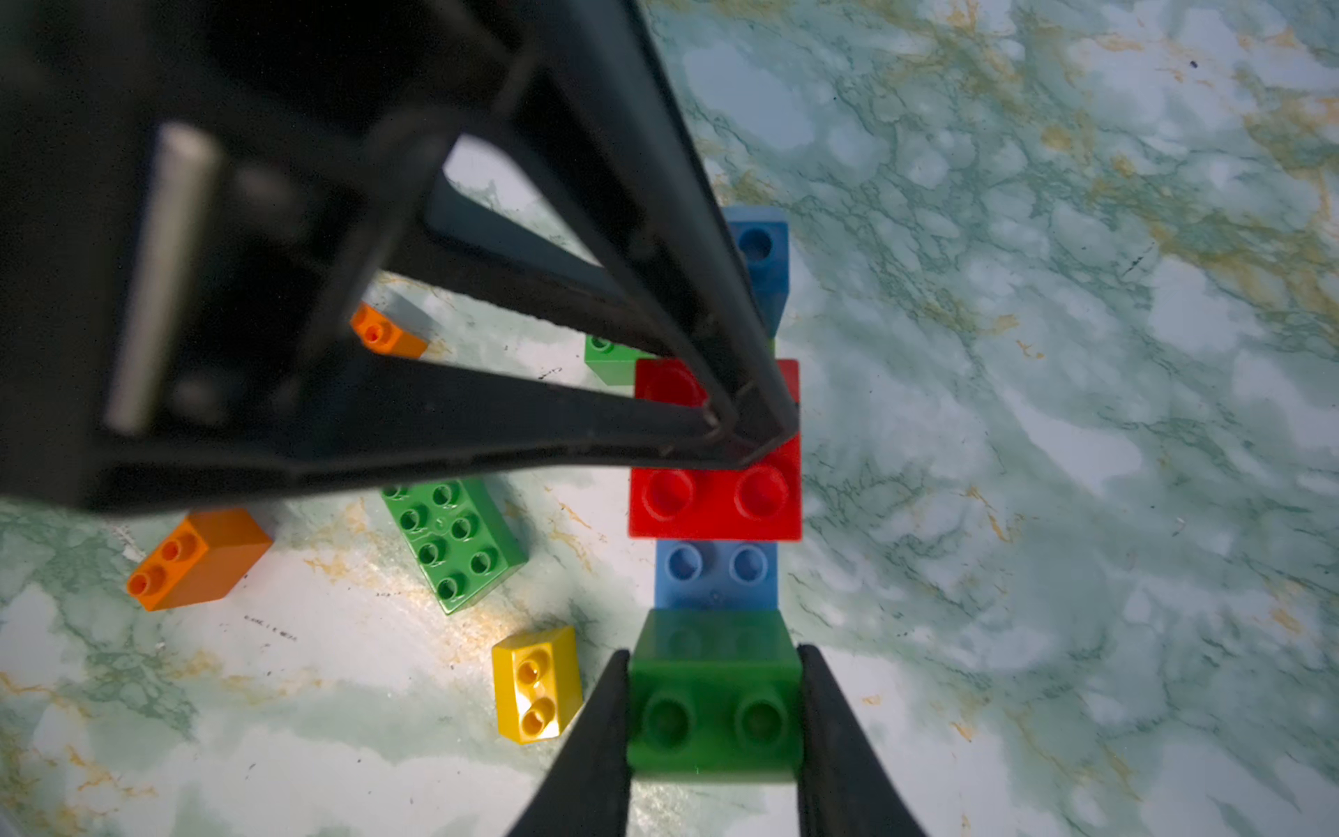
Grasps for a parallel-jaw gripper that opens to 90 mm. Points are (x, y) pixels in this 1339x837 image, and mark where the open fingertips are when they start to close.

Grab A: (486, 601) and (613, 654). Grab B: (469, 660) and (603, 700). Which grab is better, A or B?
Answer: B

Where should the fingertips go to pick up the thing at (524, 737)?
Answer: [[478, 684], [601, 662]]

